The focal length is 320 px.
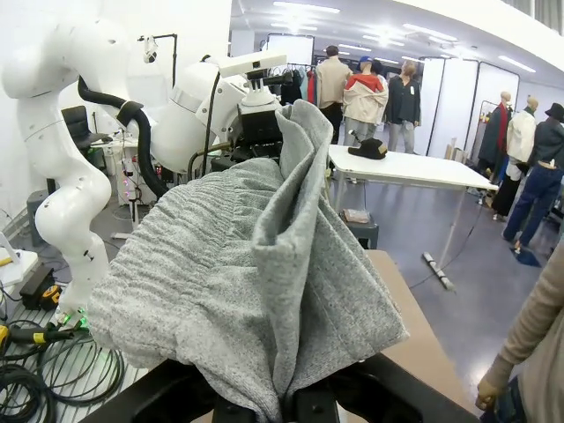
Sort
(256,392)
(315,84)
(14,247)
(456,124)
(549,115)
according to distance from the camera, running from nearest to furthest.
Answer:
1. (256,392)
2. (14,247)
3. (549,115)
4. (315,84)
5. (456,124)

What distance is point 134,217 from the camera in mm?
2308

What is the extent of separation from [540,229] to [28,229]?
233.17 inches

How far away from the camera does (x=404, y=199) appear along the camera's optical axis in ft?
12.385

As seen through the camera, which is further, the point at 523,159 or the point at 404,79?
the point at 404,79

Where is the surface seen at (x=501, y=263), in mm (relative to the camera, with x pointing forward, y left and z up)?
(2516, -2069, -386)

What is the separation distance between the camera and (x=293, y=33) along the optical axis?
5680mm

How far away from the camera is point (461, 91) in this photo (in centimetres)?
444.2

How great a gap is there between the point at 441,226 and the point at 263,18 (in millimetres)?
4877

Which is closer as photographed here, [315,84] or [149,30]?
[149,30]

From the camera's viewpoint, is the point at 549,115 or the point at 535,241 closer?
the point at 549,115

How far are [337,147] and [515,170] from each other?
2639 millimetres

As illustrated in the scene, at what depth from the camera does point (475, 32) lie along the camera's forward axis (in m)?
3.349

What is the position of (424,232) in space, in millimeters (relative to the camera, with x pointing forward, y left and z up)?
(3011, -1423, -92)

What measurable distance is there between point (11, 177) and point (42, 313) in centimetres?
239.6

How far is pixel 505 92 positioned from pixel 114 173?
16.229 ft

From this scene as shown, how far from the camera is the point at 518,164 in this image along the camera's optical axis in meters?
3.065

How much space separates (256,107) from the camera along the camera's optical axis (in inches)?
13.39

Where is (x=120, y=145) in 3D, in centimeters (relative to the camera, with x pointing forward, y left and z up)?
(204.4, 115.6, 55.0)

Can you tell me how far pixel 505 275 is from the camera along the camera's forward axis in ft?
7.744

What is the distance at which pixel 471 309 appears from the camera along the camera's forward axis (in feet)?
6.465

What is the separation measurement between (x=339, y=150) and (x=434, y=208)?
211.8 centimetres

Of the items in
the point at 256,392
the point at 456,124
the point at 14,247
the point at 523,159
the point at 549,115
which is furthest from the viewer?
the point at 456,124
